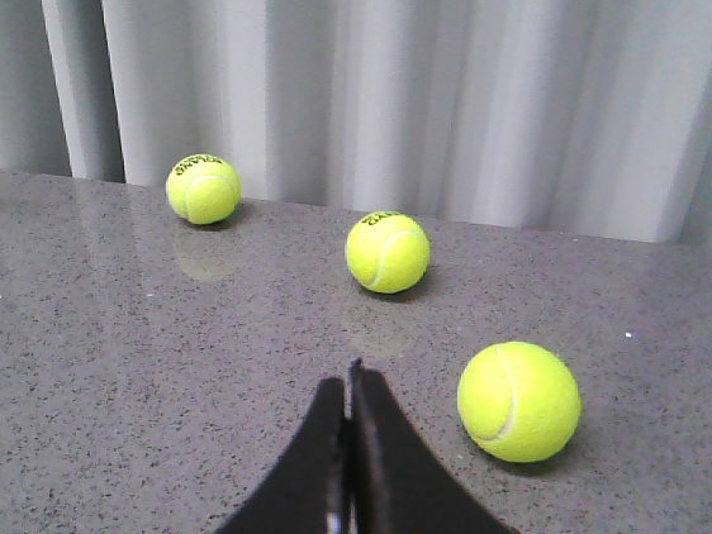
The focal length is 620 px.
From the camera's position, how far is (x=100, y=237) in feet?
1.86

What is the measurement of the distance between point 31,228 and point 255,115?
23.6cm

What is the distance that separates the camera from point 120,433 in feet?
1.20

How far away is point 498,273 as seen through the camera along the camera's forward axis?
1.807 ft

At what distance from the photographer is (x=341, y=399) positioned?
103mm

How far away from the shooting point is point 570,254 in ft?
1.93

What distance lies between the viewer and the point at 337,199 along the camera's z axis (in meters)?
0.68

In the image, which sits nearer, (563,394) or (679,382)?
(563,394)

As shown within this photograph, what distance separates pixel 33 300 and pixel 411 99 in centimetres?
37.5

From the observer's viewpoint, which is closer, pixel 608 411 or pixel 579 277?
pixel 608 411

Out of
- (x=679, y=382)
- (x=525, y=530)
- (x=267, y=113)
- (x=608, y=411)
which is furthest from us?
(x=267, y=113)

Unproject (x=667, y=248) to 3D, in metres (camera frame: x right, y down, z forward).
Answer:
(0.298, -0.018, 0.611)

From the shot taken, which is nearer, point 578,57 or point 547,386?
point 547,386

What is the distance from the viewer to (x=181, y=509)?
324mm

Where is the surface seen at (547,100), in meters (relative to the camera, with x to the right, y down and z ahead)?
(0.177, -0.154, 0.580)

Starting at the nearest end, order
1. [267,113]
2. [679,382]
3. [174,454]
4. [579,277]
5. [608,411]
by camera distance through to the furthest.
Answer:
[174,454] < [608,411] < [679,382] < [579,277] < [267,113]

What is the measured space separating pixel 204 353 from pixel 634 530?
0.911 feet

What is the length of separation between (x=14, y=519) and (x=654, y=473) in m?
0.34

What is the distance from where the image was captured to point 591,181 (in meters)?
0.64

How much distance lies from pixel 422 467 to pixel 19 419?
0.36 m

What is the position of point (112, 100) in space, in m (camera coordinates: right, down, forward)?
(-0.263, -0.179, 0.665)

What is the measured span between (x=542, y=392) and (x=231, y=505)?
0.568 ft

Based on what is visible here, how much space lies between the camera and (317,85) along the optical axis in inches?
24.49
